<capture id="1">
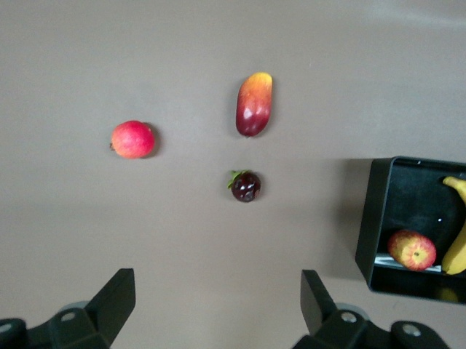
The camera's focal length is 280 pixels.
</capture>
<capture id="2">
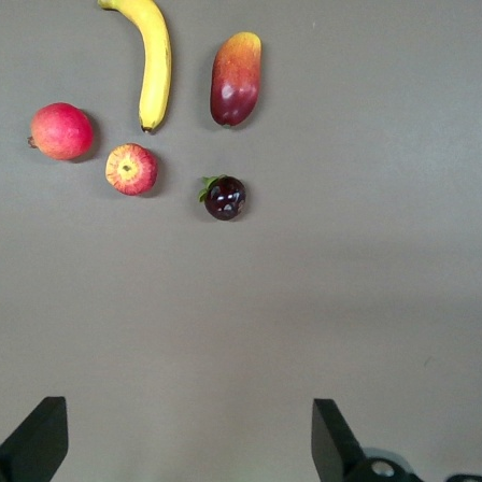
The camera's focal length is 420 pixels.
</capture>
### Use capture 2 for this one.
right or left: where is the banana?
Left.

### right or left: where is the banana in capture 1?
Right.

